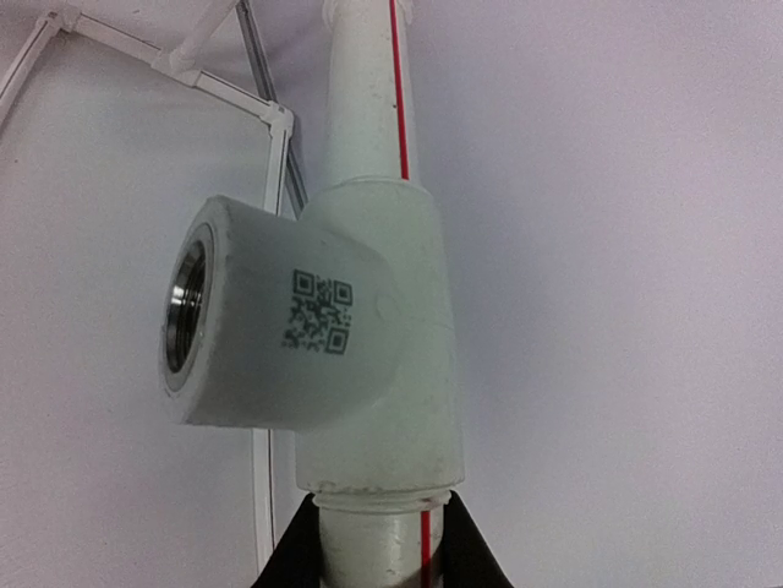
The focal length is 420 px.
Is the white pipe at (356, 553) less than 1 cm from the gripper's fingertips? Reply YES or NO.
NO
